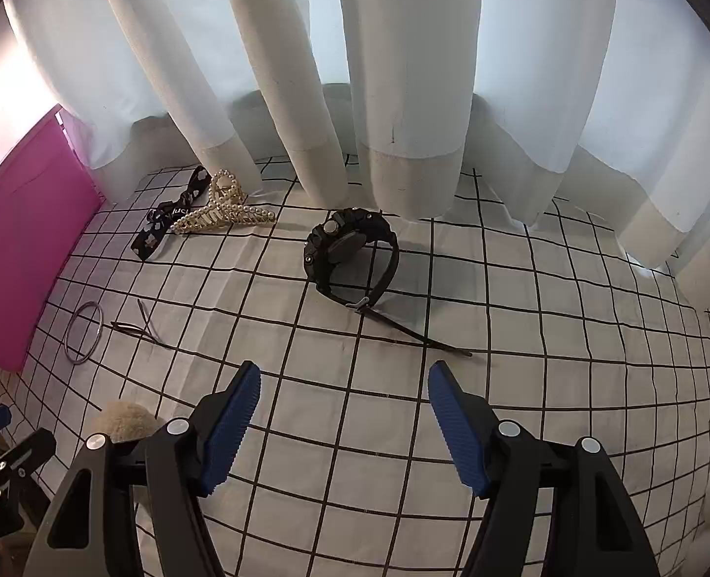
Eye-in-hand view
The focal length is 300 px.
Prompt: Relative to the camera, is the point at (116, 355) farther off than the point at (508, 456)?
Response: Yep.

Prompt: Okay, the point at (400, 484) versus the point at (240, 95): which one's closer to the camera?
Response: The point at (400, 484).

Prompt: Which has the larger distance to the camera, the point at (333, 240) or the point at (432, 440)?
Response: The point at (333, 240).

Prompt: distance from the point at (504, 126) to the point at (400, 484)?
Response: 28.3 centimeters.

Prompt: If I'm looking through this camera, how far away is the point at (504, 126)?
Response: 21.1 centimeters.

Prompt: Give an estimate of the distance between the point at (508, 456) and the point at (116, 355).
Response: 29.4 centimeters.

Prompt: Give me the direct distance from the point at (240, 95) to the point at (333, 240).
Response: 21.2 centimeters.

